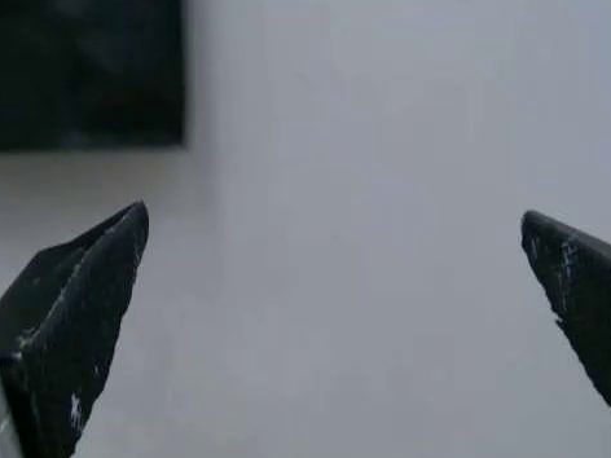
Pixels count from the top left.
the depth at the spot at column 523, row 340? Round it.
36 centimeters

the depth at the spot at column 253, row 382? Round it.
38 centimeters

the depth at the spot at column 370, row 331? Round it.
36 centimeters

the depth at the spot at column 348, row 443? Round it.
39 centimeters

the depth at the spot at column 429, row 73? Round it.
31 centimeters

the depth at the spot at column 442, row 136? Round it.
32 centimeters

